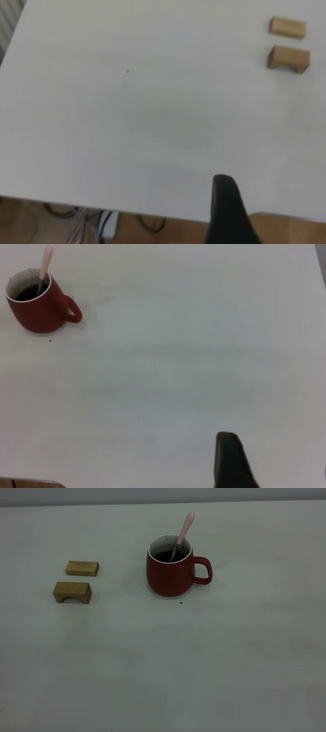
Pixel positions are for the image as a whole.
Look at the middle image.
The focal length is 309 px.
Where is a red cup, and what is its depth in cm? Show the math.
Position in the image: (38, 313)
Edge pixels: (19, 322), (59, 287)
Span in the image = √((59 − 19)² + (322 − 287)²) = 53 px
Actual span ≈ 9.7 cm
Depth = focal length × actual span / span in the image = 309 × 9.7 / 53 = 56.6 cm
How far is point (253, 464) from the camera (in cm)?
45.8
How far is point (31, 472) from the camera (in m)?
0.457
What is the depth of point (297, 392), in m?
0.515
